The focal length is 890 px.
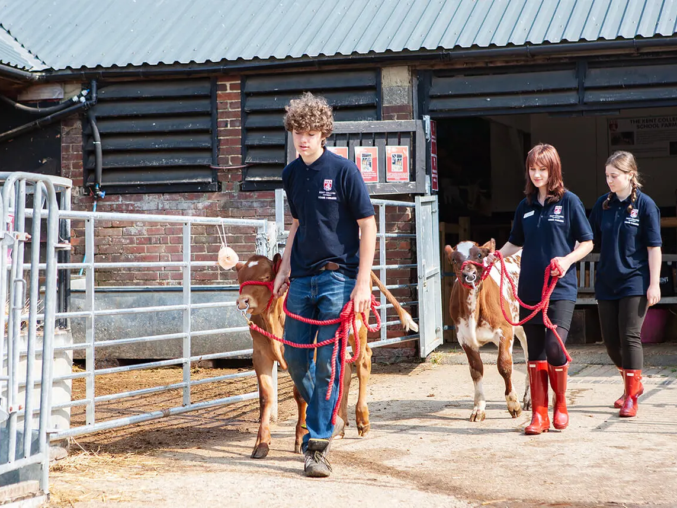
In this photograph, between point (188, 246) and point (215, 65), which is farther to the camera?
point (215, 65)

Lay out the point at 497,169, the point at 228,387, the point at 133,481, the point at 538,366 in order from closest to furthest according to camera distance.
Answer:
the point at 133,481, the point at 538,366, the point at 228,387, the point at 497,169

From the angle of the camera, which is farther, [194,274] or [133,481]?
[194,274]

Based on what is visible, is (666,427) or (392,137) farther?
(392,137)

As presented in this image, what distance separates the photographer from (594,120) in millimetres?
15042

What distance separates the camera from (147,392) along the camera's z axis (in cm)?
612

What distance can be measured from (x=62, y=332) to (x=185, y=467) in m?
1.45

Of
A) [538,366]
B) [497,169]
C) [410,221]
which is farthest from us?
[497,169]

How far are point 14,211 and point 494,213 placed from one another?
11352 millimetres

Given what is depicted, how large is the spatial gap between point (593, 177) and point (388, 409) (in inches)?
378

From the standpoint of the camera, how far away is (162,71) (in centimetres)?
1002

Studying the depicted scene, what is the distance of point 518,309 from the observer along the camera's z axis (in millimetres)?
6744

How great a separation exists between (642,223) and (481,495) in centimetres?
270

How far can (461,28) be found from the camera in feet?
31.5

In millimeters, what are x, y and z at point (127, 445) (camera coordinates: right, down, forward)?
(-1371, 1244, 5768)

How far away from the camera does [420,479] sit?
15.2ft

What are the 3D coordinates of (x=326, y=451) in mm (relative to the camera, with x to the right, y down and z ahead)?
(-63, 1053, 4726)

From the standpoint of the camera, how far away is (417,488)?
4.44 m

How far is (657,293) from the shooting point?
19.8ft

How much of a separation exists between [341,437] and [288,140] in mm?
4765

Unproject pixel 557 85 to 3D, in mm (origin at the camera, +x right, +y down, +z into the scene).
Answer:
(2258, -1744, 9182)

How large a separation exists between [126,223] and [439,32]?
421 cm

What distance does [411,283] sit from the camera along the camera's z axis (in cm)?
978
